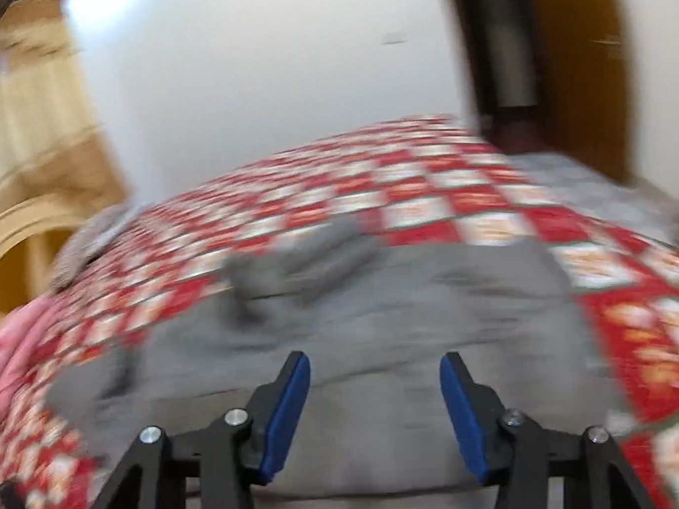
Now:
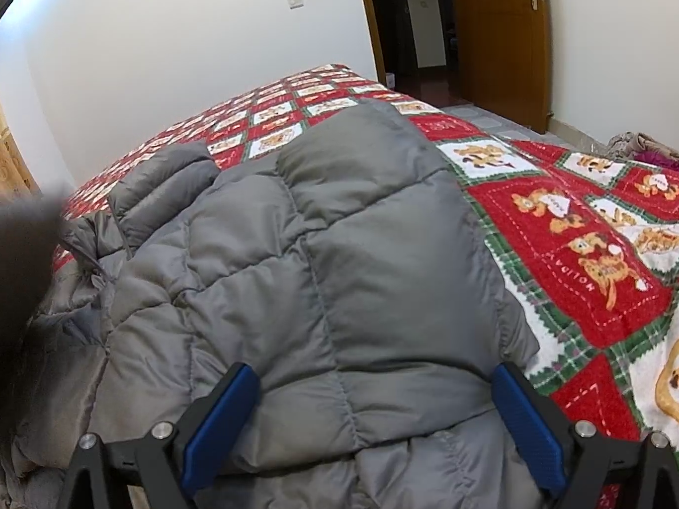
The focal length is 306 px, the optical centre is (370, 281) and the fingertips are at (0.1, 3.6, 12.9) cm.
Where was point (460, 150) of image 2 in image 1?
[571, 256]
